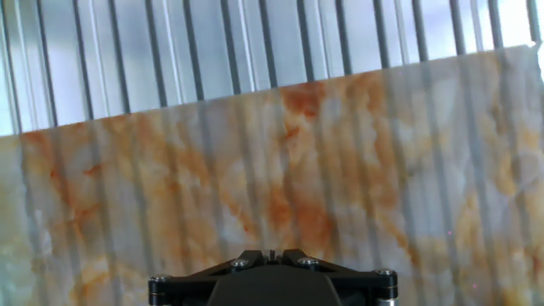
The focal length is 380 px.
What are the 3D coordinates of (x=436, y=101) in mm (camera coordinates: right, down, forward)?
(168, -59, 402)

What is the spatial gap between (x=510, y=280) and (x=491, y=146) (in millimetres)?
142

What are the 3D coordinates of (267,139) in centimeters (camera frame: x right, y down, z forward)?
(-0.9, -2.0, 40.5)

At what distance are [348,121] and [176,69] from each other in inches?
7.46

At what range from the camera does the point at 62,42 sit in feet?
1.344

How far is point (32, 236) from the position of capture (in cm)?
41.0

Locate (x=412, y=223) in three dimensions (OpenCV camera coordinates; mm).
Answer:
(144, 68, 404)

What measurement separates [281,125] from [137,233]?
0.191 metres

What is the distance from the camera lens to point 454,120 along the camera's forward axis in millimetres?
402

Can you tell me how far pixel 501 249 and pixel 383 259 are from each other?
4.87 inches

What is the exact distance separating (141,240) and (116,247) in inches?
1.07

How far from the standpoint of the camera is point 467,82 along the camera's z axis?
0.401 m

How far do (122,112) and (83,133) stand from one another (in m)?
0.047

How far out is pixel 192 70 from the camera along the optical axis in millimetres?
407

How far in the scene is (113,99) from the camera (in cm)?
40.9

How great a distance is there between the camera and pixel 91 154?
408 mm

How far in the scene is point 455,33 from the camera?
0.402 metres

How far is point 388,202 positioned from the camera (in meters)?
0.404
